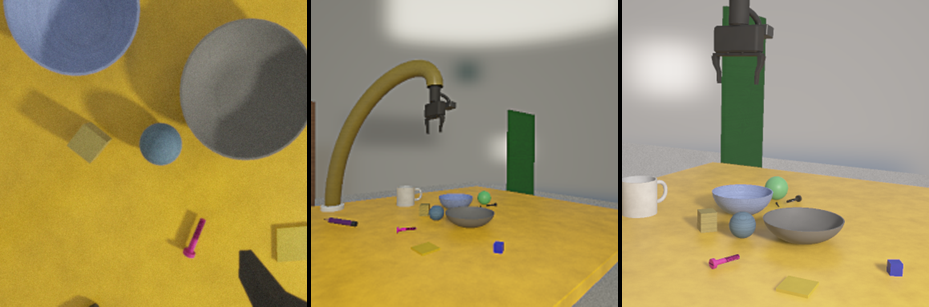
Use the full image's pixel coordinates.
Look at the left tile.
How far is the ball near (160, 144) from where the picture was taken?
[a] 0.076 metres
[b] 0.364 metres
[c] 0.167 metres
b
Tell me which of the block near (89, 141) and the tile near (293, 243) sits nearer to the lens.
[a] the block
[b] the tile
a
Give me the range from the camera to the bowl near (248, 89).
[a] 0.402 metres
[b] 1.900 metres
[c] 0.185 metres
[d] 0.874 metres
a
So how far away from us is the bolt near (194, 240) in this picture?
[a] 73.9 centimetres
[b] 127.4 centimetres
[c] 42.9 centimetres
c
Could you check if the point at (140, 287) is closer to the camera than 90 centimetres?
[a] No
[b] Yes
b
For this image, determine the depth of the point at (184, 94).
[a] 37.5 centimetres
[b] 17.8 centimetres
a
